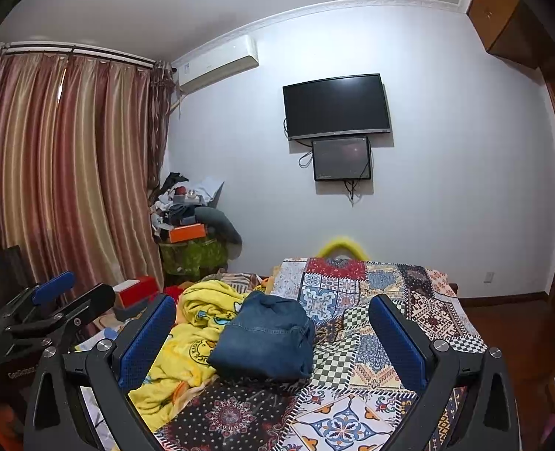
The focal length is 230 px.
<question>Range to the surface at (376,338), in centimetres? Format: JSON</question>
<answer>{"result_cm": 47.9}</answer>
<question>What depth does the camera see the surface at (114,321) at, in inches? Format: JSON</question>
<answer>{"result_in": 37.8}</answer>
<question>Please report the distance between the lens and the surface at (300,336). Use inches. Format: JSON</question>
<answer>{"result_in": 19.0}</answer>
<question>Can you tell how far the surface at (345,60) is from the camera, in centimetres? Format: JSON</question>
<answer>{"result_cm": 130.2}</answer>
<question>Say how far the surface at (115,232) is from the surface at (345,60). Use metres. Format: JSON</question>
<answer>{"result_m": 2.214}</answer>
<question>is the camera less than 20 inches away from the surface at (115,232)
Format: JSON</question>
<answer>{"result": false}</answer>
